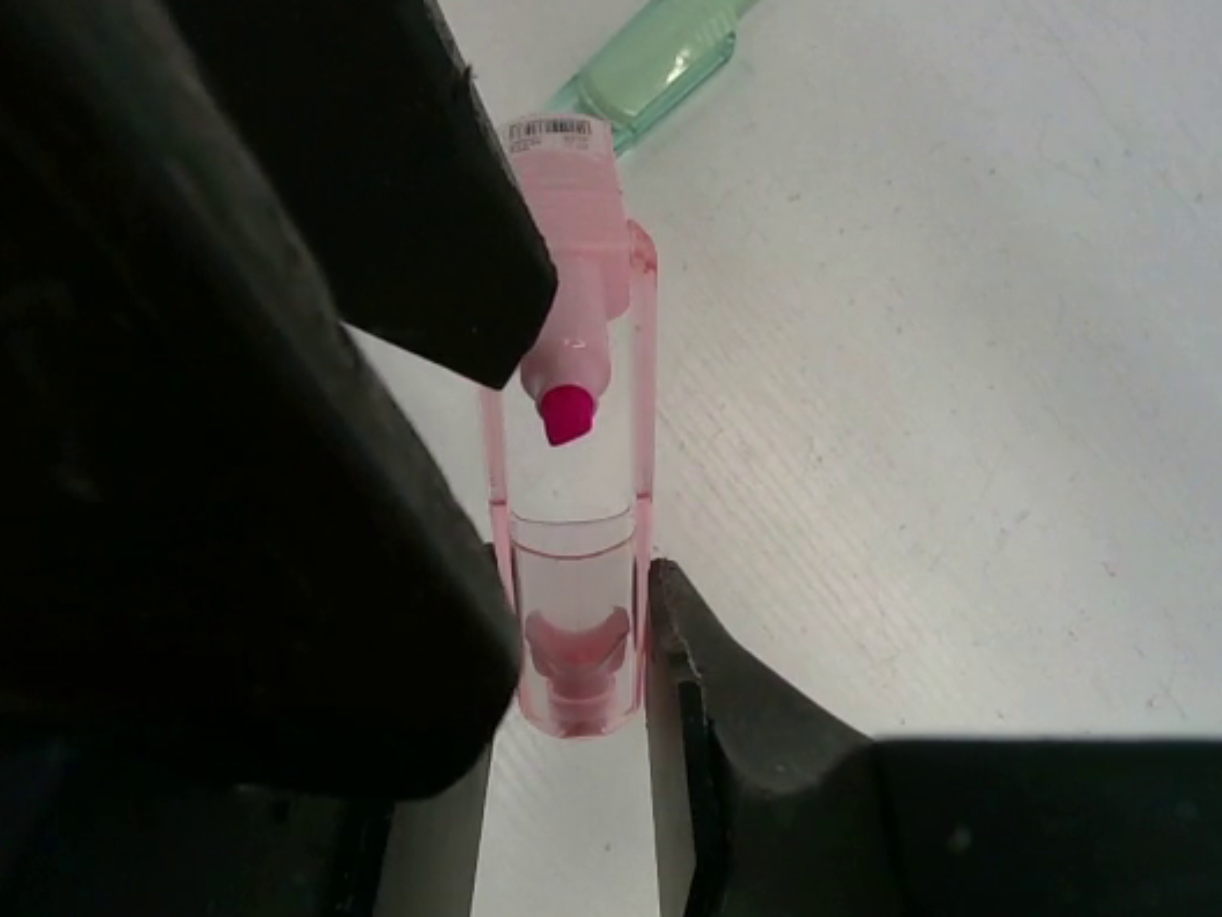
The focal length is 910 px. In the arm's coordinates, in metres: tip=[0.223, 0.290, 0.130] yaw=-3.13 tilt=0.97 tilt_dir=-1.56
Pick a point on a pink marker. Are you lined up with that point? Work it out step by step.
Pink marker: at (570, 431)
Going straight down, the gripper lands at: (575, 580)
Gap right in the image ≈ 0.000 m
Gap up in the image ≈ 0.020 m
Image right, in the arm's axes = (cos(yaw), sin(yaw)) = (cos(-3.13), sin(-3.13)) = (-1.000, -0.012)
Image up, in the arm's axes = (-sin(yaw), cos(yaw)) = (0.012, -1.000)
Move = gap right · image right + gap up · image up = 0.000 · (-1.000, -0.012) + 0.020 · (0.012, -1.000) = (0.000, -0.020) m
Goal = tip + move = (0.223, 0.290) + (0.000, -0.020) = (0.223, 0.270) m
Distance to move = √(0.000² + (-0.020)²) = 0.02000 m
Lined up (within 0.02 m)? 0.02000 ≥ 0.02, so no
